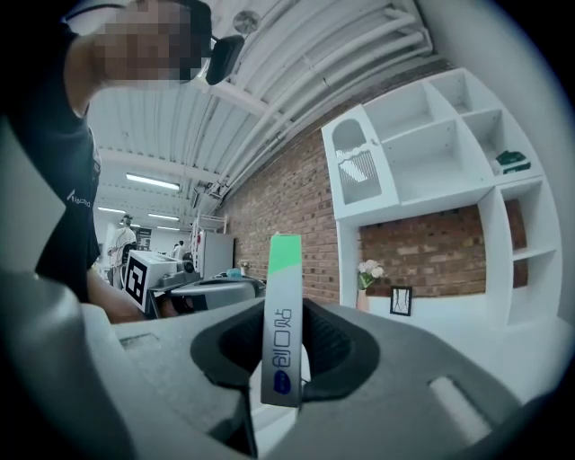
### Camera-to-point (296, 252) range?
0.104 m

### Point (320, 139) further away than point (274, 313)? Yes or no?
yes

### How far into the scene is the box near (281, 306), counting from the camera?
0.087 m

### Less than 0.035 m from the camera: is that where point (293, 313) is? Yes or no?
no

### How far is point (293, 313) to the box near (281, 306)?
0.009 m

